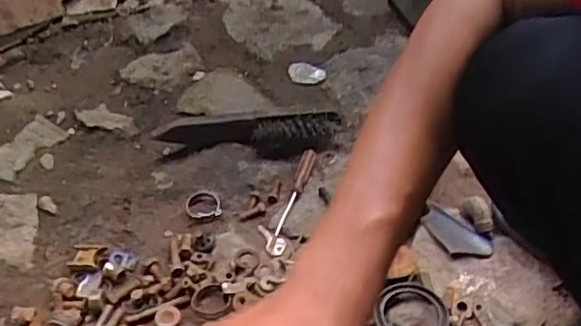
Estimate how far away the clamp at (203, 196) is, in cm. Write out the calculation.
Opposite edges: (184, 204), (221, 204)
True size across the line of sight ≈ 4.3 cm
Size in the image = 221 - 184 = 37 px
Focal length ≈ 610 px
Distance from the camera = focal length × true size / size in the image = 610 × 4.3 / 37 = 70.9 cm
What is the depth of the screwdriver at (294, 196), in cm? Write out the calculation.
Opposite edges: (309, 149), (278, 236)
True size across the line of sight ≈ 11.0 cm
Size in the image = √((309 - 278)² + (236 - 149)²) = 92 px
Distance from the camera = focal length × true size / size in the image = 610 × 11.0 / 92 = 72.9 cm
